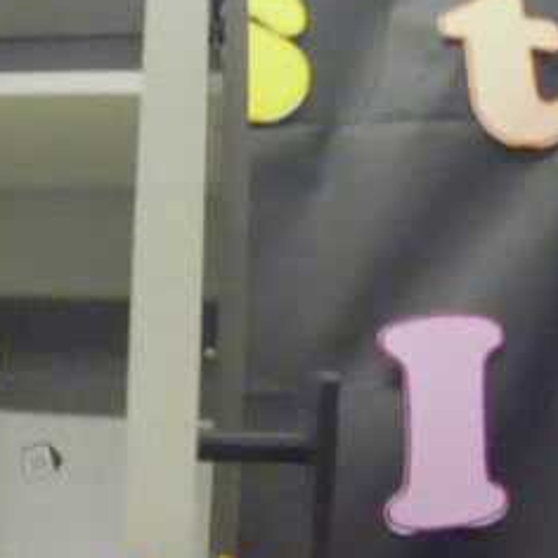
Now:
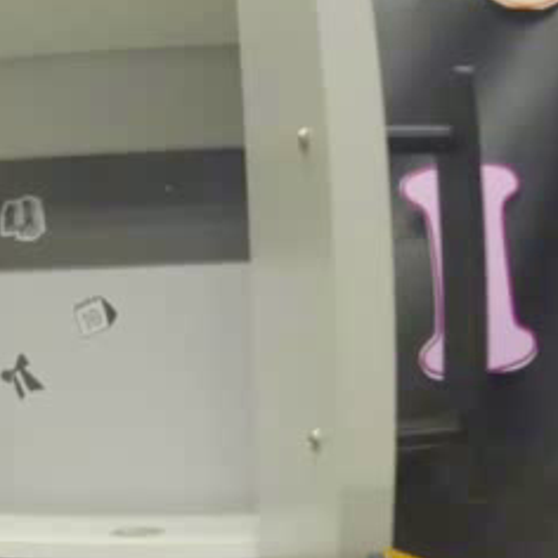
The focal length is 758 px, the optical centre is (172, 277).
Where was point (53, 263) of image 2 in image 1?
[2, 404]
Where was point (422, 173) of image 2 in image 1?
[402, 324]
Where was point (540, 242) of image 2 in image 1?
[522, 395]
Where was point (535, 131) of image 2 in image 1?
[527, 278]
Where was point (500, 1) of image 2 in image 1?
[500, 137]
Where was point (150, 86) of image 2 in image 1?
[113, 228]
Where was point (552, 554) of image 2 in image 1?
out of view
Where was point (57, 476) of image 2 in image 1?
out of view
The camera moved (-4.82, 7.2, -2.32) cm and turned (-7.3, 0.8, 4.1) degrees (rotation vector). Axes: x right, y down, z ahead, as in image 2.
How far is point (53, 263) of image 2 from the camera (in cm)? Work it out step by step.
Same point in image 1: (2, 404)
Lens distortion: too large to triangulate
Estimated depth ≈ 72.1 cm
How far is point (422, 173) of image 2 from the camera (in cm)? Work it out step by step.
Same point in image 1: (402, 324)
Lens distortion: too large to triangulate
Estimated depth ≈ 91.8 cm
